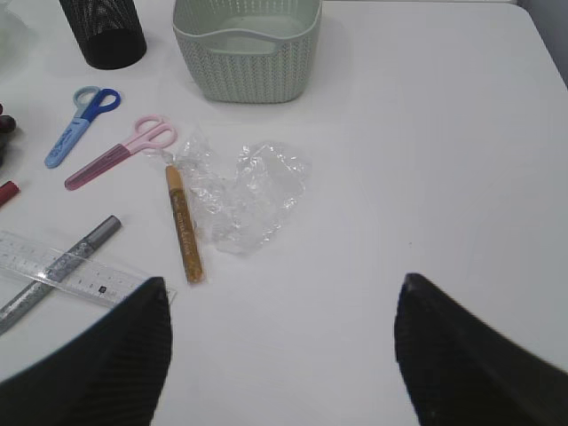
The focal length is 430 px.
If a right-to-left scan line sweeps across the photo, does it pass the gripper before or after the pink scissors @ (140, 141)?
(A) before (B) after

(A) before

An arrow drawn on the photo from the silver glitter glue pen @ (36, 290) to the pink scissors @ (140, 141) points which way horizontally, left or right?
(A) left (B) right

(B) right

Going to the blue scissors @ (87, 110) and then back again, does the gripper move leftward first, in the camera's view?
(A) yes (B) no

(A) yes

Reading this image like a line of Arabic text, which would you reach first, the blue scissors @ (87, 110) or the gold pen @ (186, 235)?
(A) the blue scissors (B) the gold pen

(B) the gold pen

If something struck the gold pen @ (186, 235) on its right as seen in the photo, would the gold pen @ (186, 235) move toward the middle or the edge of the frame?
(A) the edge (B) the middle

(A) the edge

